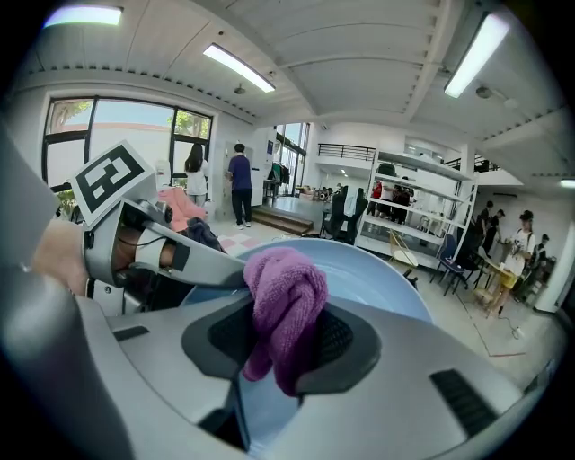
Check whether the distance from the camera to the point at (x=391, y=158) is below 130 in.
Yes.
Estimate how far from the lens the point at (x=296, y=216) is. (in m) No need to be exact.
Maybe 3.43 m.
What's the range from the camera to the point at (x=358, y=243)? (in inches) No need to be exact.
Looks like 94 in.
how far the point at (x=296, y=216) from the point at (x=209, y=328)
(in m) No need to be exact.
About 3.41 m, straight-line.
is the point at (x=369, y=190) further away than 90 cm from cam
Yes.
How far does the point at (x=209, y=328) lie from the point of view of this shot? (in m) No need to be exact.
0.05 m.
